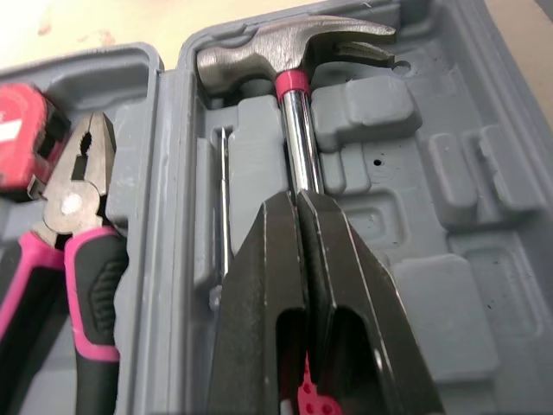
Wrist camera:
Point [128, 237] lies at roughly 10.9 cm from the camera.
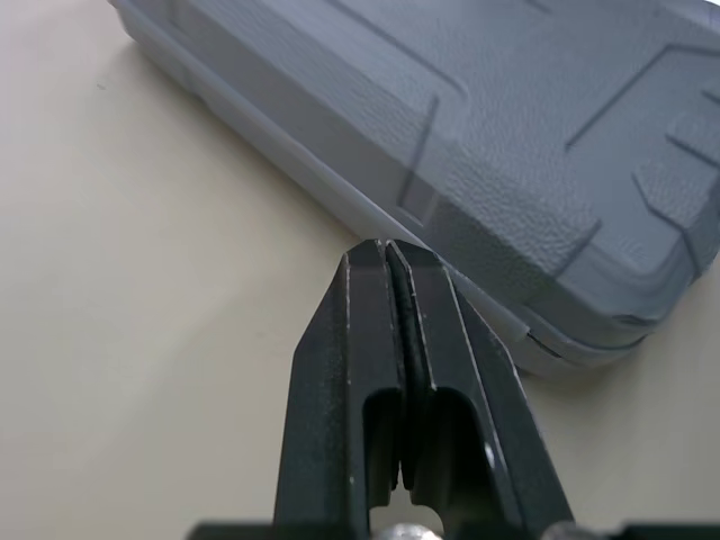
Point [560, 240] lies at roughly 8.2 cm from the camera.
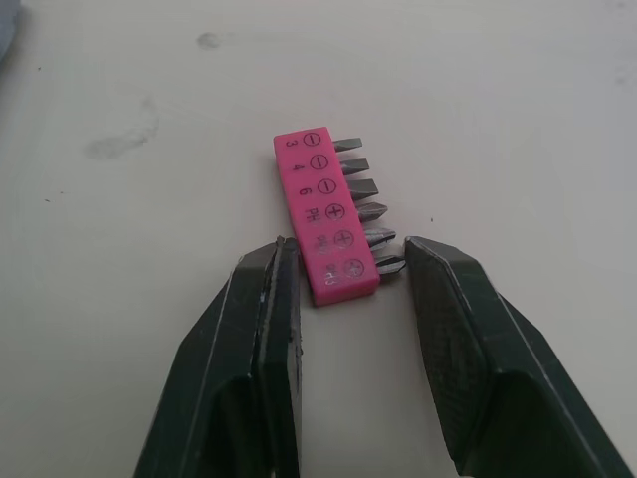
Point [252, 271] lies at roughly 7.6 cm from the camera.
